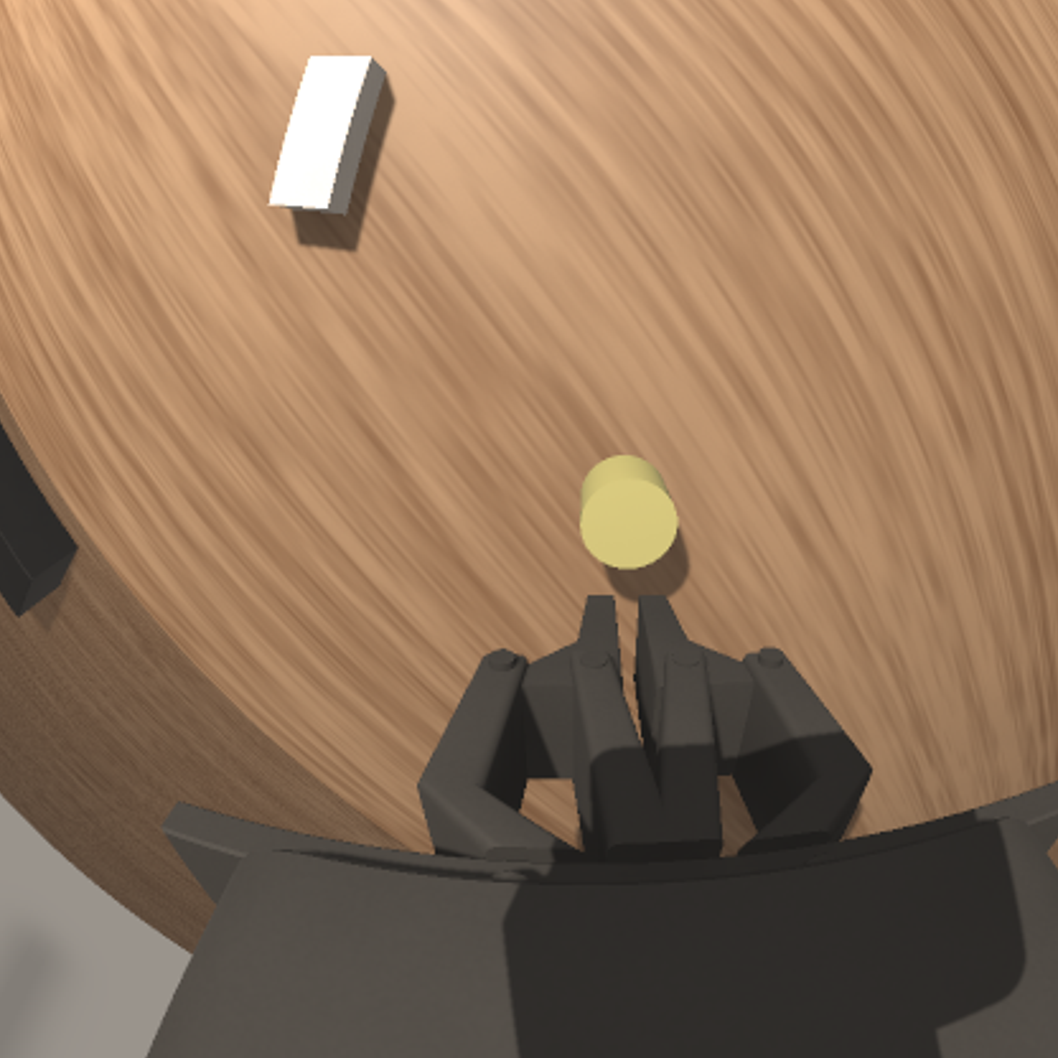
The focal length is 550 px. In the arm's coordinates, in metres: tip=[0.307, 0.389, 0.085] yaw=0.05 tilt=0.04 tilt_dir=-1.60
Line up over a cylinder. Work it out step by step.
Cylinder: pixel (626, 512)
Going straight down, the gripper lands at: (613, 537)
Error right in the image ≈ 0.003 m
Error up in the image ≈ 0.008 m
Image right, in the arm's axes = (cos(yaw), sin(yaw)) = (cos(0.05), sin(0.05)) = (0.999, 0.050)
Image up, in the arm's axes = (-sin(yaw), cos(yaw)) = (-0.050, 0.999)
Move = error right × image right + error up × image up = 0.003 × (0.999, 0.050) + 0.008 × (-0.050, 0.999) = (0.003, 0.008) m
Target = tip + move = (0.307, 0.389) + (0.003, 0.008) = (0.310, 0.397) m
Length of the move = √(0.003² + 0.008²) = 0.009 m
Lined up to begin with (within 0.02 m)? 0.009 < 0.02, so yes
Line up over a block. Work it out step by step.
Block: pixel (326, 133)
Going straight down, the gripper lands at: (613, 537)
Error right in the image ≈ -0.092 m
Error up in the image ≈ 0.130 m
Image right, in the arm's axes = (cos(yaw), sin(yaw)) = (cos(0.05), sin(0.05)) = (0.999, 0.050)
Image up, in the arm's axes = (-sin(yaw), cos(yaw)) = (-0.050, 0.999)
Move = error right × image right + error up × image up = -0.092 × (0.999, 0.050) + 0.130 × (-0.050, 0.999) = (-0.098, 0.125) m
Target = tip + move = (0.307, 0.389) + (-0.098, 0.125) = (0.209, 0.514) m
Length of the move = √((-0.098)² + 0.125²) = 0.159 m
Lined up to begin with (within 0.02 m)? 0.159 ≥ 0.02, so no
